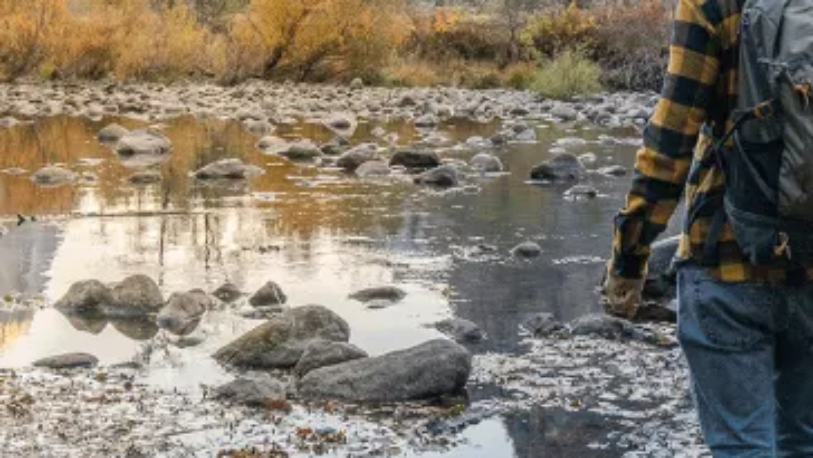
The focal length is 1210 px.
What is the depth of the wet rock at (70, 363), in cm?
662.5
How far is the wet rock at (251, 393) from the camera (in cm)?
605.9
